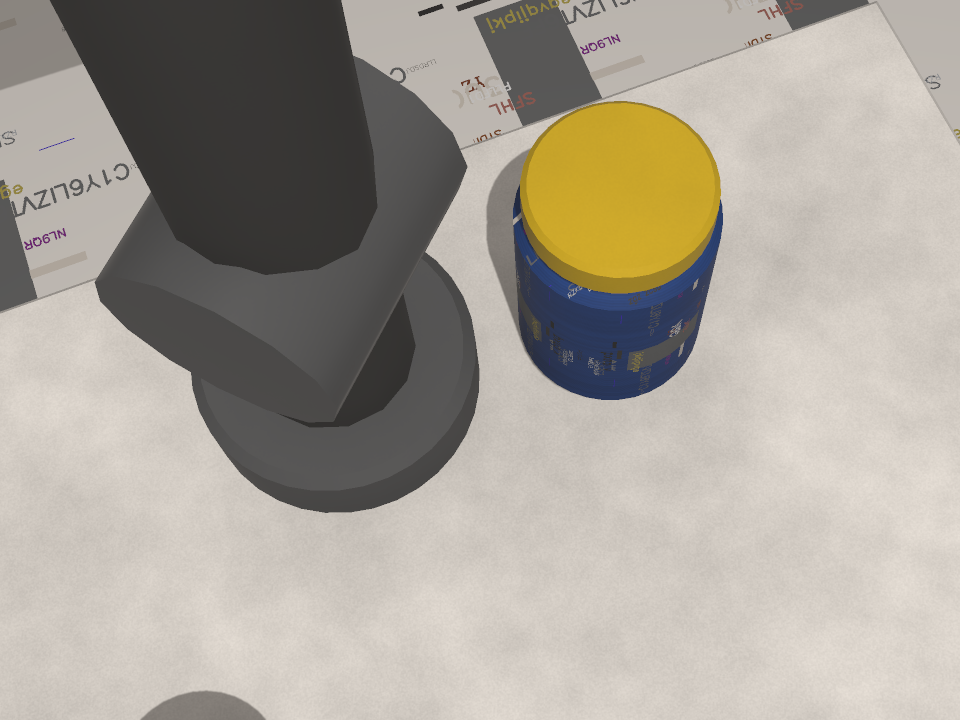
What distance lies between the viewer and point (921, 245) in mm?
528

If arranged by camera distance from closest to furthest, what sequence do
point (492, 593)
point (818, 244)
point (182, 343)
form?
point (182, 343) < point (492, 593) < point (818, 244)

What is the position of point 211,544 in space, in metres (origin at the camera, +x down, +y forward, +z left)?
(0.065, 0.499, 0.094)

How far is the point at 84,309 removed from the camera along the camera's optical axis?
1.756 feet

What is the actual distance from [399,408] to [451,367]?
23mm

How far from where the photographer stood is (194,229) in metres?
0.35

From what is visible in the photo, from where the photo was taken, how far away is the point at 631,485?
50.0cm

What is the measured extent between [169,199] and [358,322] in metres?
0.07

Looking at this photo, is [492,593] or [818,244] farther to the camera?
[818,244]

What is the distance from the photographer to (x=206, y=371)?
41.7cm

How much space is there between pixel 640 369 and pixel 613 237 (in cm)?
7.4

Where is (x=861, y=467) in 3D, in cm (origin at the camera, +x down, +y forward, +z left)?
(3.8, 49.8, -13.4)

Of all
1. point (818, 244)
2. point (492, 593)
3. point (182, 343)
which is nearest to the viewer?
point (182, 343)

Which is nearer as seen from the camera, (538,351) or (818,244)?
(538,351)

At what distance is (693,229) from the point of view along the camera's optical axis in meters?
0.42

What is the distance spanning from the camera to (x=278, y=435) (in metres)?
0.48

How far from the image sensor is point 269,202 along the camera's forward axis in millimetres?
331

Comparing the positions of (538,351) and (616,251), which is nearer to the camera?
(616,251)

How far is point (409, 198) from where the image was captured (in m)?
0.39

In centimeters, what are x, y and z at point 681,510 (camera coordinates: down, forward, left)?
(5.2, 49.5, -7.0)

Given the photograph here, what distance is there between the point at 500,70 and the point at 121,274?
3.438ft

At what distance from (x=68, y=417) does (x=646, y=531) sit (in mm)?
213

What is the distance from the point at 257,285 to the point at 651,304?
0.13 metres
